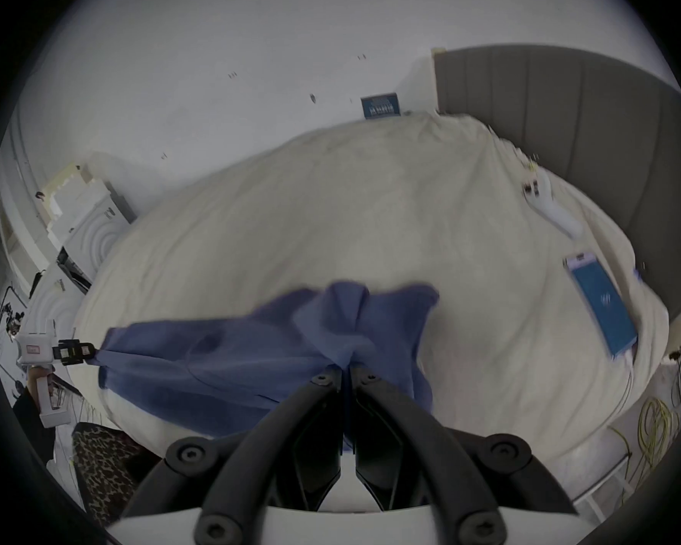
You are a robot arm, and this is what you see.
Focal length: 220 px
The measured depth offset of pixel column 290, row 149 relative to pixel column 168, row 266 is 32.9cm.
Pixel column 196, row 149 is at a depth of 94.8cm.
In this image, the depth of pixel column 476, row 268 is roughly 22.8cm.
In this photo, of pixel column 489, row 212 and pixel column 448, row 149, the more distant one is pixel column 448, row 149.
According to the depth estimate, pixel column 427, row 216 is 30.1cm from the camera.
